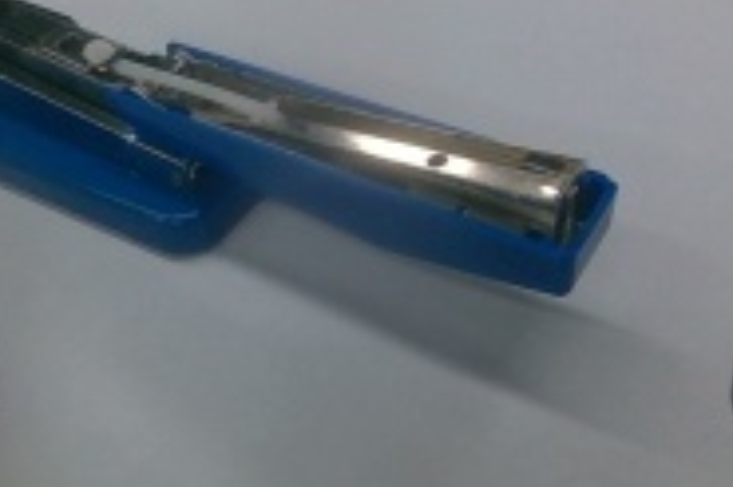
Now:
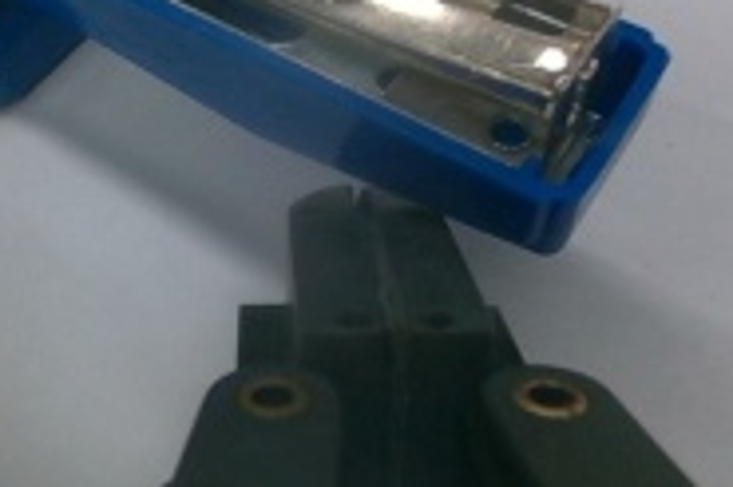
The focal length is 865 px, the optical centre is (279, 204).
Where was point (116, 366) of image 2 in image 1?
[301, 398]
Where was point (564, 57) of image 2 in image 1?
[558, 187]
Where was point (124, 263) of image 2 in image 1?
[297, 338]
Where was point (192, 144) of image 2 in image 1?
[332, 266]
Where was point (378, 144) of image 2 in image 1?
[462, 240]
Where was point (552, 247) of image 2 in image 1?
[564, 288]
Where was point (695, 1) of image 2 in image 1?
[651, 166]
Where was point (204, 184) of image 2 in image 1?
[342, 289]
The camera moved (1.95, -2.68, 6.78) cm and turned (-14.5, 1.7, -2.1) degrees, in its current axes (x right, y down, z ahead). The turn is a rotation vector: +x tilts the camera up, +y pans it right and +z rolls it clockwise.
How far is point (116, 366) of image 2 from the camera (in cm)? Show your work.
Same point in image 1: (301, 398)
Lens distortion: small
Corrected for the turn = (301, 398) rotated by (14.5, -1.7, 2.1) degrees = (272, 176)
Shift in y = 176 − 366 = -190 px
Pixels from centre = 176 − 204 = -28 px
Depth = (focal length × move down − pixels from centre × move ahead) ÷ shift = (865 × (-2.68) − (-28) × 6.78) ÷ (-190) = (-2318.2 − (-189.84)) ÷ (-190) = -2128.36 ÷ (-190) = 11.2 cm
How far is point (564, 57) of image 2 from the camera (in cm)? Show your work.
Same point in image 1: (558, 187)
Lens distortion: small
Corrected for the turn = (558, 187) rotated by (14.5, -1.7, 2.1) degrees = (544, -26)
Shift in y = -26 − 57 = -83 px
Pixels from centre = -26 − 204 = -230 px
Depth = (focal length × move down − pixels from centre × move ahead) ÷ shift = (865 × (-2.68) − (-230) × 6.78) ÷ (-83) = (-2318.2 − (-1559.4)) ÷ (-83) = -758.8 ÷ (-83) = 9.1 cm
